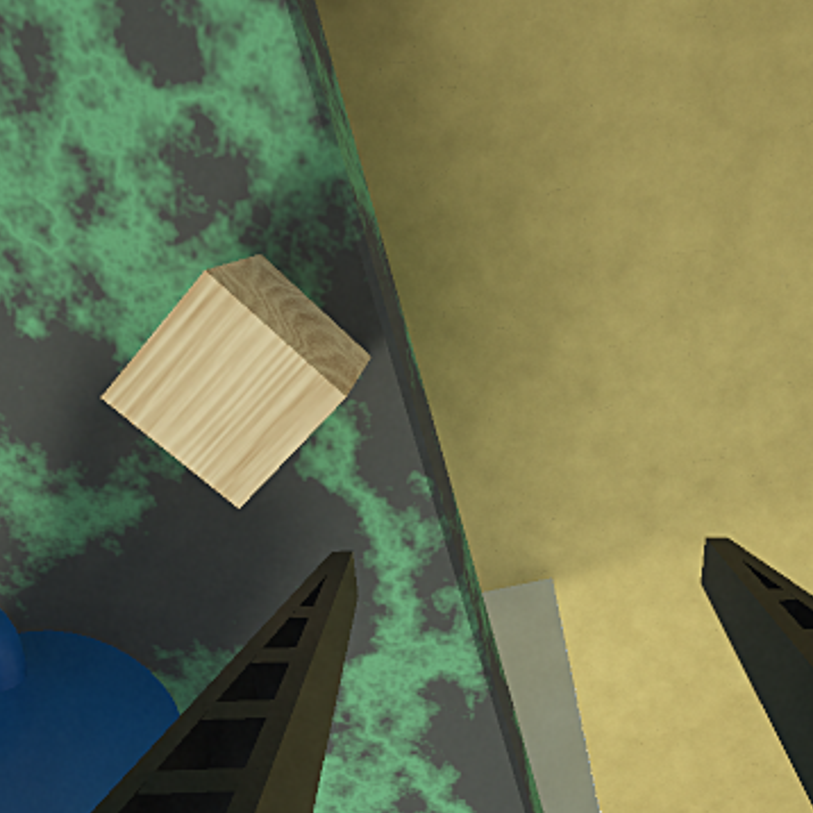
What's the distance between the gripper's fingertips and the block at (x=237, y=375)? Answer: roughly 69 mm
does pixel (x=112, y=478) fall within 50 mm of gripper tips Answer: No.
hmm, pixel (x=94, y=721)... left of my hand or right? Answer: It's left for pixel (x=94, y=721).
Which direction along the image's vertical axis must the gripper shift to point at pixel (x=94, y=721)? Answer: Down.
